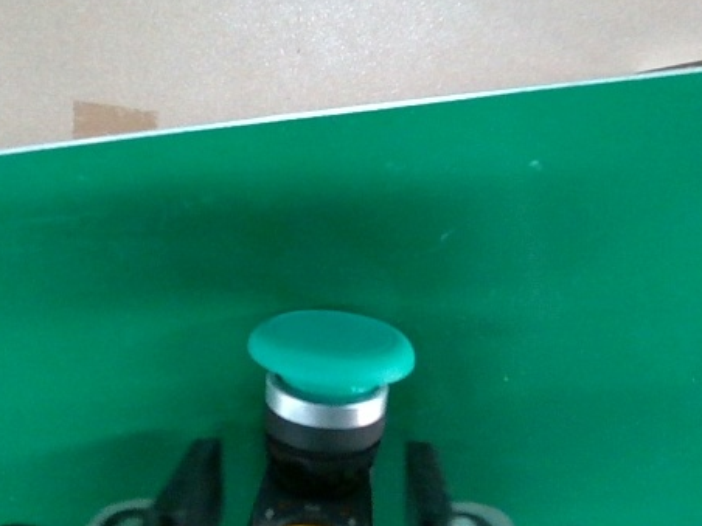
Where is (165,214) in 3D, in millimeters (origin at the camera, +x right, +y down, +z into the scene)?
(-46, -12, 148)

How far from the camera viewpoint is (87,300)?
0.502ft

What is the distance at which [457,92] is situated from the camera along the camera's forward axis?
0.694 ft

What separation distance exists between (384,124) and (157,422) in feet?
0.32

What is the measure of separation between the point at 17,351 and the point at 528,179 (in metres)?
0.14

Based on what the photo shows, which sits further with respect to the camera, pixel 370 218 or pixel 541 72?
pixel 541 72

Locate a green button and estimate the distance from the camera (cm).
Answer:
(326, 356), 13.4 cm

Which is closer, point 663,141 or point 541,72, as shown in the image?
point 663,141

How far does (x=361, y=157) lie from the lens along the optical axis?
0.15m

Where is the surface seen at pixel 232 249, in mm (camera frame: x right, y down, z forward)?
(-30, -4, 151)

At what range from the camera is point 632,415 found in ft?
0.54

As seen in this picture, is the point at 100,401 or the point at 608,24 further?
the point at 608,24

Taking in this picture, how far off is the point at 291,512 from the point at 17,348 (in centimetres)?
8.3

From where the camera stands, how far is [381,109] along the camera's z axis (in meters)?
0.14

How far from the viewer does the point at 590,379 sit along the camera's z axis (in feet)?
0.53

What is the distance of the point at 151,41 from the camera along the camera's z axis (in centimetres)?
20.5

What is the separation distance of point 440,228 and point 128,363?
0.289 ft

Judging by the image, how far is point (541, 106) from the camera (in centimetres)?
14.5
